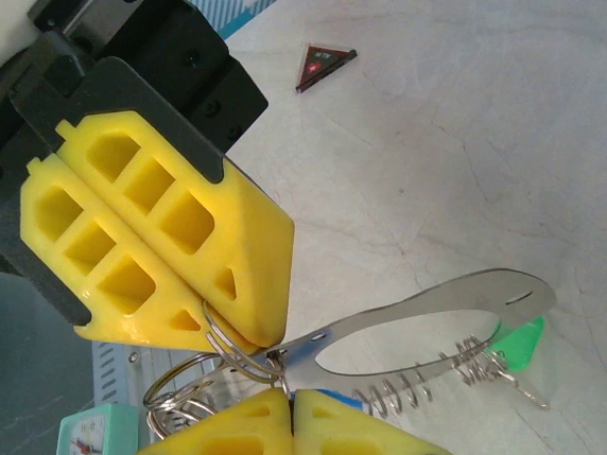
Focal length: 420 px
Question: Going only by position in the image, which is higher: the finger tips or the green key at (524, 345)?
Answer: The green key at (524, 345)

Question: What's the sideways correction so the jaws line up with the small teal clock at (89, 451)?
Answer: Left: 153 millimetres

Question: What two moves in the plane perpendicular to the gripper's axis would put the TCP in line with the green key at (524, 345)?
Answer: Right: 136 millimetres / down: 80 millimetres

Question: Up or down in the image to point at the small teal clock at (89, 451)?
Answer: Down

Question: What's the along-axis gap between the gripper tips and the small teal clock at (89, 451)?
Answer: 150 millimetres

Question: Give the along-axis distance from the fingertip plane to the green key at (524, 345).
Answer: 125 millimetres

